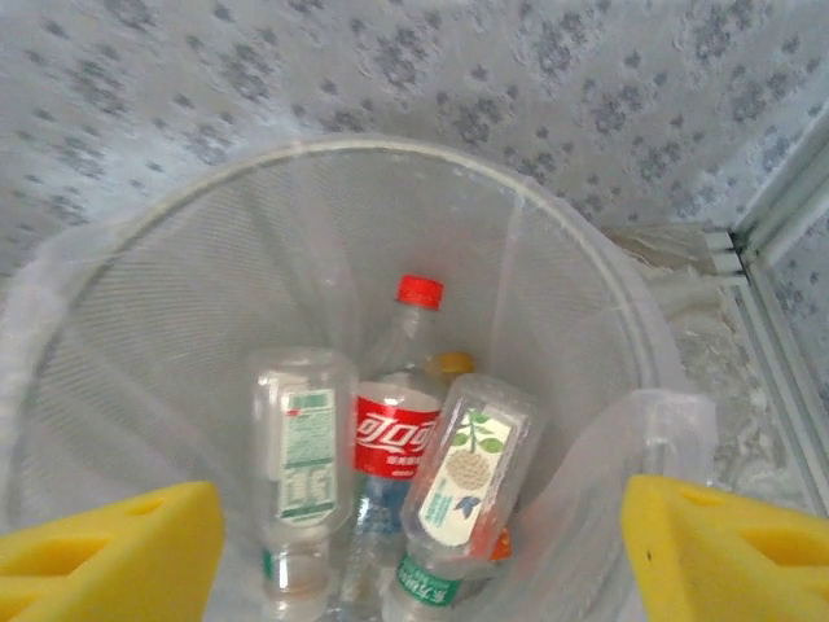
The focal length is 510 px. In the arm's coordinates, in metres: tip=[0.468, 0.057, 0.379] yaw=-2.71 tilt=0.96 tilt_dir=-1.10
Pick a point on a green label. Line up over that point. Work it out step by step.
Green label: at (433, 590)
Where the gripper would land: (449, 567)
Offset right in the image ≈ -0.011 m
Offset up in the image ≈ -0.012 m
Image right, in the arm's axes = (cos(yaw), sin(yaw)) = (cos(-2.71), sin(-2.71)) = (-0.908, -0.418)
Image up, in the arm's axes = (-sin(yaw), cos(yaw)) = (0.418, -0.908)
Move = offset right · image right + offset up · image up = -0.011 · (-0.908, -0.418) + (-0.012) · (0.418, -0.908) = (0.005, 0.015) m
Target = tip + move = (0.468, 0.057) + (0.005, 0.015) = (0.473, 0.072) m
Length of the move = √(0.005² + 0.015²) = 0.016 m
Lined up before the move (within 0.02 m)? 0.016 < 0.02, so yes
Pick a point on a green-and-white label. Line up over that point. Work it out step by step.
Green-and-white label: at (308, 420)
Where the gripper would land: (449, 567)
Offset right in the image ≈ -0.071 m
Offset up in the image ≈ 0.070 m
Image right, in the arm's axes = (cos(yaw), sin(yaw)) = (cos(-2.71), sin(-2.71)) = (-0.908, -0.418)
Image up, in the arm's axes = (-sin(yaw), cos(yaw)) = (0.418, -0.908)
Move = offset right · image right + offset up · image up = -0.071 · (-0.908, -0.418) + 0.070 · (0.418, -0.908) = (0.094, -0.034) m
Target = tip + move = (0.468, 0.057) + (0.094, -0.034) = (0.562, 0.023) m
Length of the move = √(0.094² + (-0.034)²) = 0.100 m
Lined up before the move (within 0.02 m)? 0.100 ≥ 0.02, so no
